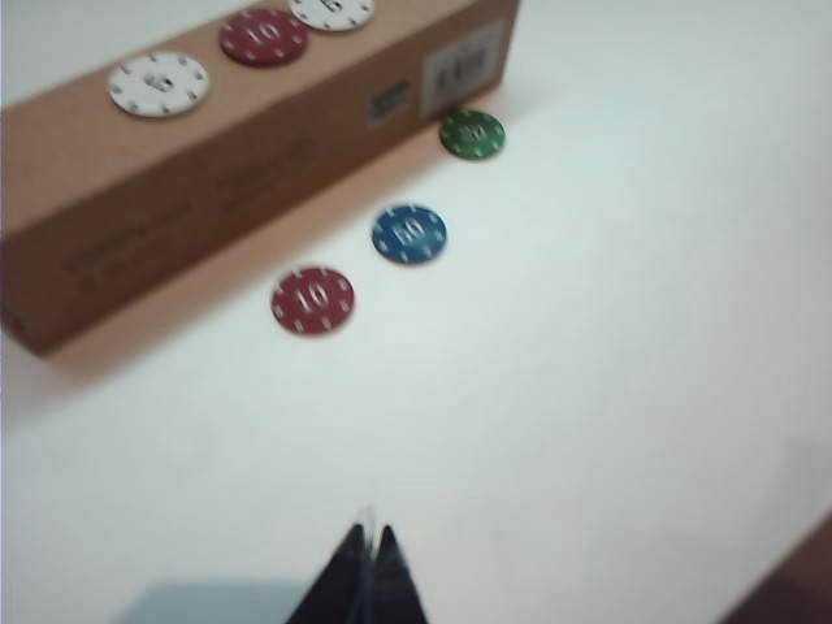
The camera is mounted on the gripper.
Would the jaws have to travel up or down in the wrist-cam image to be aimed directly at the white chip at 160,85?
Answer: up
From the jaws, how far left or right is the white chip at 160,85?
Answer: 100 mm to the left
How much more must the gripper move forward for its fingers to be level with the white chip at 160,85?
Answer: 189 mm
